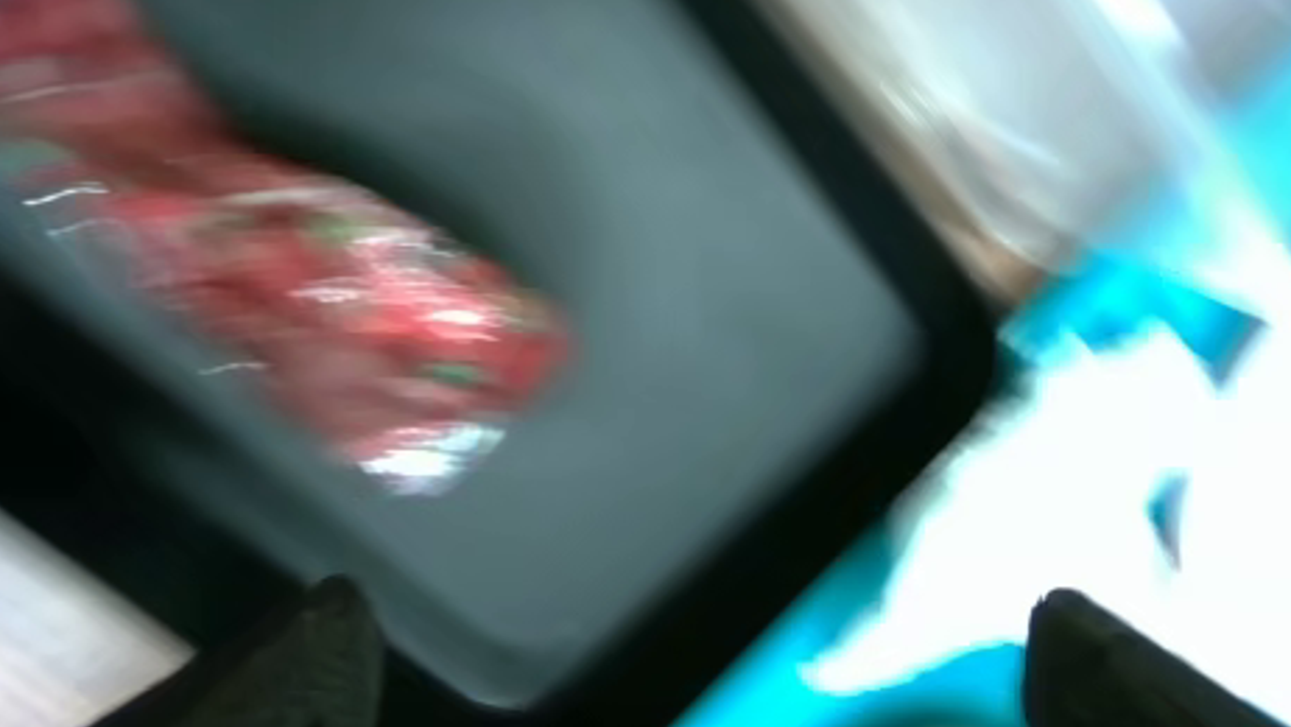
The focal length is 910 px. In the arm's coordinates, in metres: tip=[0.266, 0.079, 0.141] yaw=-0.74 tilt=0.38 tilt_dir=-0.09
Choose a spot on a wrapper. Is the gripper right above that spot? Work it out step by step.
Wrapper: at (400, 345)
Where the gripper would land: (526, 313)
Offset right in the picture ≈ -0.030 m
Offset up in the picture ≈ -0.003 m
Picture right, in the arm's axes = (cos(yaw), sin(yaw)) = (cos(-0.74), sin(-0.74)) = (0.738, -0.674)
Picture up, in the arm's axes = (-sin(yaw), cos(yaw)) = (0.674, 0.738)
Move = offset right × picture right + offset up × picture up = -0.030 × (0.738, -0.674) + (-0.003) × (0.674, 0.738) = (-0.024, 0.018) m
Target = tip + move = (0.266, 0.079) + (-0.024, 0.018) = (0.242, 0.097) m
Length of the move = √((-0.024)² + 0.018²) = 0.030 m
Lined up (within 0.02 m)? 0.030 ≥ 0.02, so no
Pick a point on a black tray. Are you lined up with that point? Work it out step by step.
Black tray: at (468, 29)
Where the gripper would land: (526, 313)
Offset right in the picture ≈ -0.011 m
Offset up in the picture ≈ 0.068 m
Picture right, in the arm's axes = (cos(yaw), sin(yaw)) = (cos(-0.74), sin(-0.74)) = (0.738, -0.674)
Picture up, in the arm's axes = (-sin(yaw), cos(yaw)) = (0.674, 0.738)
Move = offset right × picture right + offset up × picture up = -0.011 × (0.738, -0.674) + 0.068 × (0.674, 0.738) = (0.038, 0.058) m
Target = tip + move = (0.266, 0.079) + (0.038, 0.058) = (0.304, 0.137) m
Length of the move = √(0.038² + 0.058²) = 0.069 m
Lined up (within 0.02 m)? 0.069 ≥ 0.02, so no
